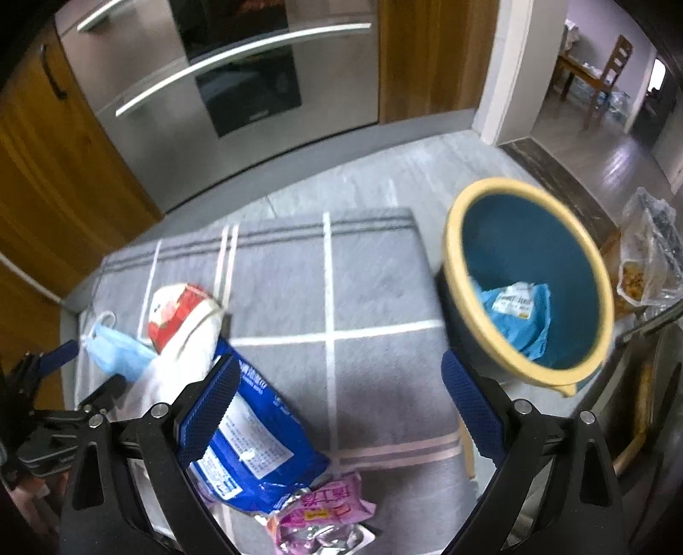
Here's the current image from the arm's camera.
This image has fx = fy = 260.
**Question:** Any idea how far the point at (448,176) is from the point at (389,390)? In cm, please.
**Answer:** 63.4 cm

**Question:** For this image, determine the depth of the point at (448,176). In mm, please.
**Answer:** 647 mm

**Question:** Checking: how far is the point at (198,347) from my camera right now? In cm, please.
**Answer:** 21.1 cm

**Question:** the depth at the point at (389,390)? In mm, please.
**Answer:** 217 mm

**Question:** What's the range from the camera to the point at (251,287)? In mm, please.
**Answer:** 272 mm

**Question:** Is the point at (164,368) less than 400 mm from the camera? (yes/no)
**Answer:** yes

